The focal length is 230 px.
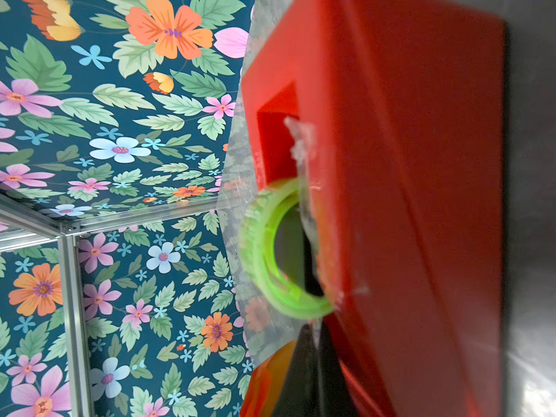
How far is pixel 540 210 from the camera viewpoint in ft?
0.195

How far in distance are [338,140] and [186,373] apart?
881mm

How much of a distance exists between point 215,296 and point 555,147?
2.810ft

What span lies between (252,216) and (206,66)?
339 millimetres

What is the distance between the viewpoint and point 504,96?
0.062 m

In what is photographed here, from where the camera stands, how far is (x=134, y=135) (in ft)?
1.481

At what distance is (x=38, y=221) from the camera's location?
25.09 inches

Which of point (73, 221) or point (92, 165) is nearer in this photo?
point (92, 165)

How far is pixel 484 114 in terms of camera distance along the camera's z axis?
0.056 m

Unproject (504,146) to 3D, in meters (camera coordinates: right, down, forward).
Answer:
(0.074, -0.019, 0.065)

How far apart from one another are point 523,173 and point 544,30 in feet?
0.123

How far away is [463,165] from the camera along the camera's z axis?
0.179 ft

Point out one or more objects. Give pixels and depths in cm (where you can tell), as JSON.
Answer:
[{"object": "red tape dispenser", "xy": [415, 181]}, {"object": "green roll", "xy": [253, 252], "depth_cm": 6.6}]

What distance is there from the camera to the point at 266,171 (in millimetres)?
82

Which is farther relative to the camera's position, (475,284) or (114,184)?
(114,184)

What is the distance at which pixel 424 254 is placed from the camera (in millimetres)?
53

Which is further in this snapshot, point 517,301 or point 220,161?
point 220,161

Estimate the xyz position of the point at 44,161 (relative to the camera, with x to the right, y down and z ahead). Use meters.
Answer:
(-0.392, -0.077, 0.464)
